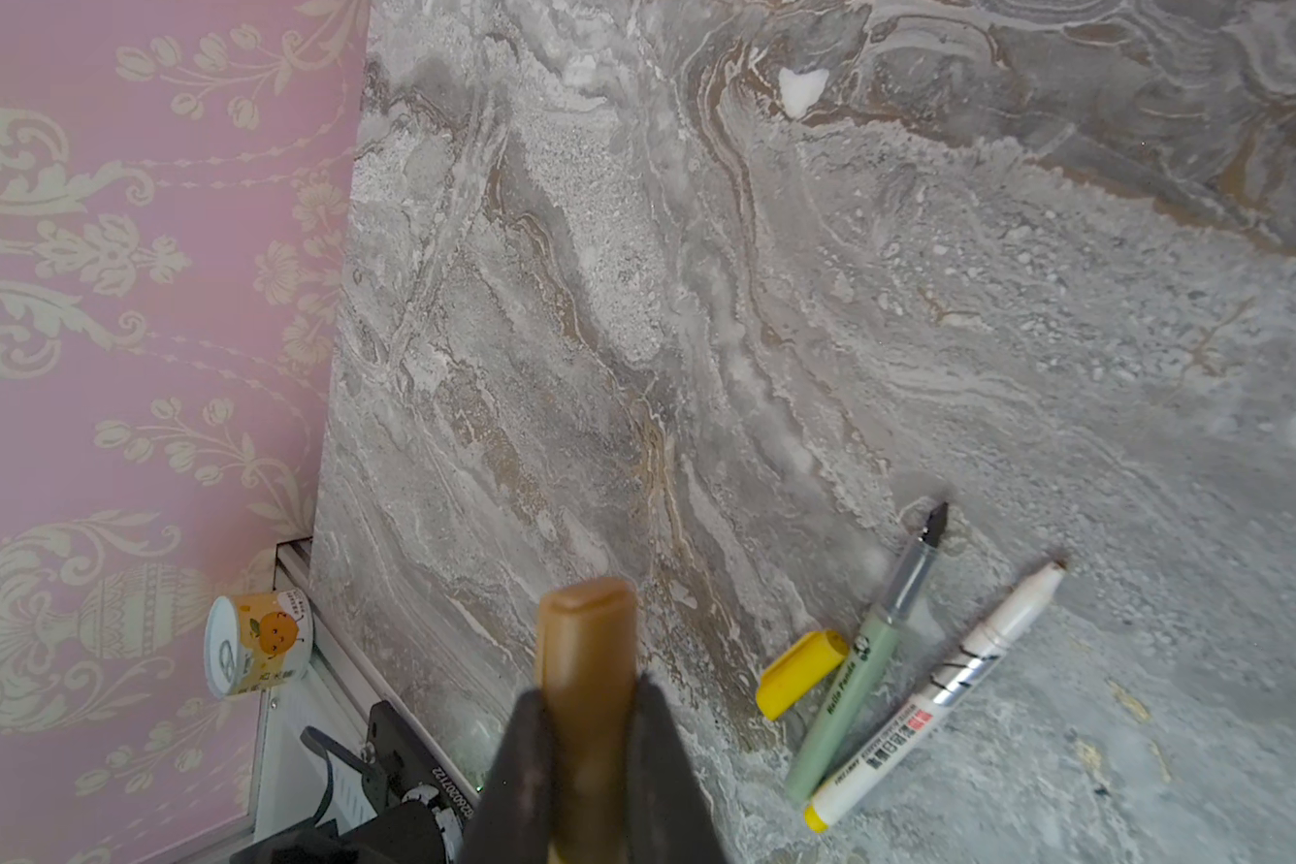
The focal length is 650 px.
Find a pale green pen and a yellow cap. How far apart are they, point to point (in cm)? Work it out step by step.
Pale green pen: pixel (872, 648), depth ≈ 22.5 cm
Yellow cap: pixel (814, 656), depth ≈ 24.1 cm
Difference across the image ≈ 1.7 cm
Depth difference = 24.1 - 22.5 = 1.6 cm
Total distance = √(difference across the image² + depth difference²) = √(1.7² + 1.6²) = 2.3 cm
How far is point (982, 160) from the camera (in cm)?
21.2
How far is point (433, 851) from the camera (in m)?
0.378
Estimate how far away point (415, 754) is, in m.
0.436
